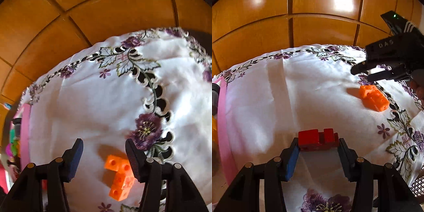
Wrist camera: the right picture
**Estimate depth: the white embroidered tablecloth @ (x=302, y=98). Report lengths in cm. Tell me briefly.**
Its depth is about 17.5 centimeters.

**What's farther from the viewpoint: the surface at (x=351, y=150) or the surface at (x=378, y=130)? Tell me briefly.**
It's the surface at (x=378, y=130).

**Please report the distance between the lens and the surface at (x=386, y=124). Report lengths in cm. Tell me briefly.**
It's roughly 14.8 centimeters from the lens.

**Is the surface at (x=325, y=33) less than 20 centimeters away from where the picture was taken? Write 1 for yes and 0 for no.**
0

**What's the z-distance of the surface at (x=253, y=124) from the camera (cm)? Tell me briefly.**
13.1 centimeters, roughly.

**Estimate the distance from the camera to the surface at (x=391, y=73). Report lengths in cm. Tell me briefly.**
About 15.0 centimeters.

